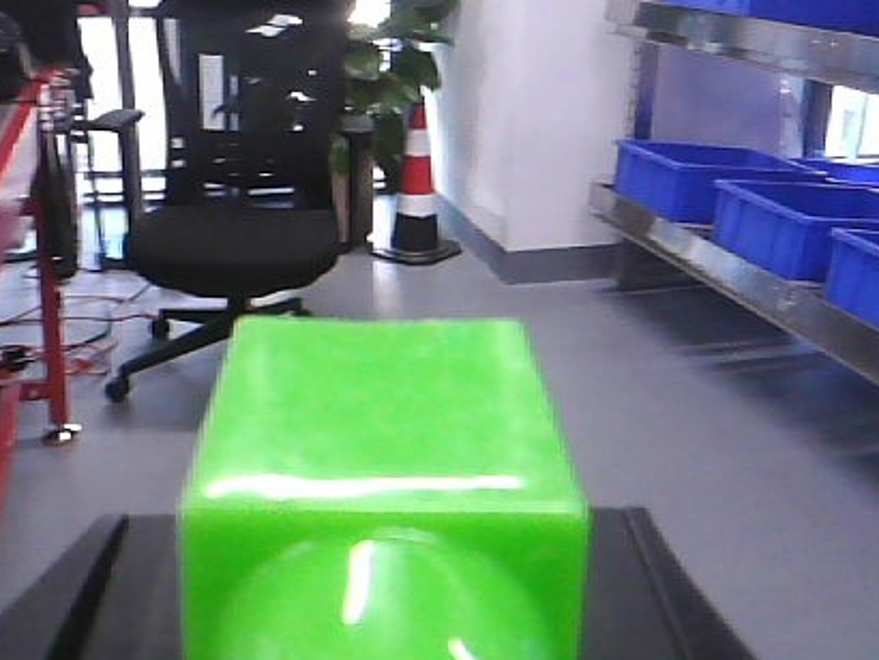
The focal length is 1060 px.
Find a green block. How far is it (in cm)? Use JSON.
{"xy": [386, 603], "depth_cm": 8.1}
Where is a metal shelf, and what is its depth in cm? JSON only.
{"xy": [811, 48], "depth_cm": 209.0}
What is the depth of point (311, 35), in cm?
254.4
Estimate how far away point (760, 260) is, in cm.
231.3
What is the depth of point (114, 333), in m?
2.789
